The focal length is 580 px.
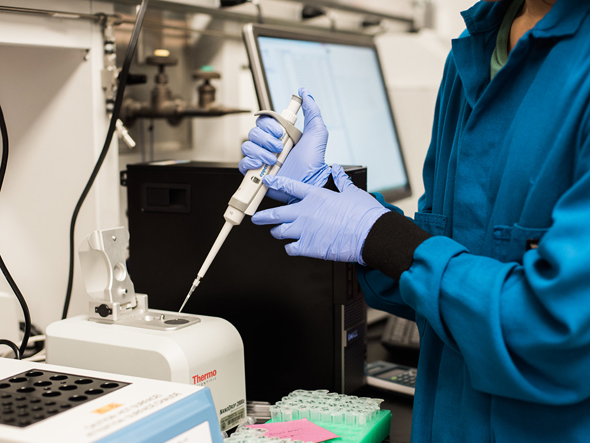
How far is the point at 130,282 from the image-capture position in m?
0.93

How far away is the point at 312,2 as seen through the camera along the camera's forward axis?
1.88 metres

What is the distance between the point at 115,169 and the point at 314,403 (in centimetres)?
66

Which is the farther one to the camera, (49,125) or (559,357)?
(49,125)

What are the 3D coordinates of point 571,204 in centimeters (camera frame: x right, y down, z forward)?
(29, -2, 61)

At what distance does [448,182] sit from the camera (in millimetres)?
833

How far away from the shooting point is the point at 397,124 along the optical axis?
198 cm

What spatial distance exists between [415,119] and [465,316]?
155 centimetres

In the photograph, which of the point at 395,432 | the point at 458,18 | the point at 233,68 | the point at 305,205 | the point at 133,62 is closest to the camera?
the point at 305,205

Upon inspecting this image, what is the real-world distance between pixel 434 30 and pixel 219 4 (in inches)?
52.6

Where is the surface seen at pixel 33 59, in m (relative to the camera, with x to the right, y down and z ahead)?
(-0.54, -0.34, 1.20)

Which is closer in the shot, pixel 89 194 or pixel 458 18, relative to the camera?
pixel 89 194

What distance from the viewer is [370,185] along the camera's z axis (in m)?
1.68

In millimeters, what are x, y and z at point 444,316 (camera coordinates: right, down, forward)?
(174, 111, 678)

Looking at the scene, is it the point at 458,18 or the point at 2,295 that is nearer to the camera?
the point at 2,295

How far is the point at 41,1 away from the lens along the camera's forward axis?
1.06 m

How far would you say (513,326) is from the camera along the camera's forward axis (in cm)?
63

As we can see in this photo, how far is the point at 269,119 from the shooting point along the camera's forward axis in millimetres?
869

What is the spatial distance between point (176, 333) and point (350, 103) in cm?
106

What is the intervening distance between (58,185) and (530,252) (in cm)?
96

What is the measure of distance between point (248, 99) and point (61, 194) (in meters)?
0.81

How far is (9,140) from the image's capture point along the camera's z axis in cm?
124

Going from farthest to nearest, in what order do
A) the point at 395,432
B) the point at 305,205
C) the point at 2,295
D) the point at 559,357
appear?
the point at 2,295 > the point at 395,432 > the point at 305,205 > the point at 559,357
